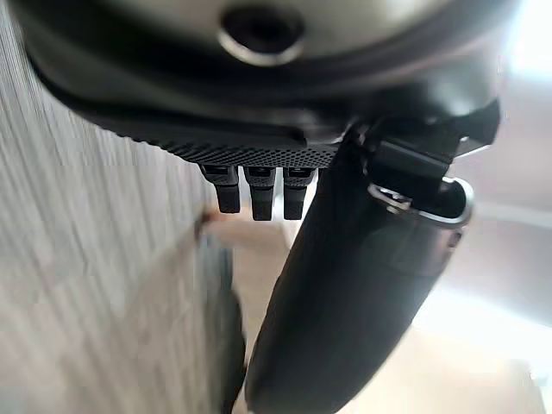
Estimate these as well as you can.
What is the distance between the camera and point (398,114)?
~2.4 in

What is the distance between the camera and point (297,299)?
~3.1 in

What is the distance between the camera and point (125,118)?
~2.3 in

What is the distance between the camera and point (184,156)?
~3.6 in

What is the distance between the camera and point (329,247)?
~2.7 in

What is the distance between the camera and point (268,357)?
~3.5 in

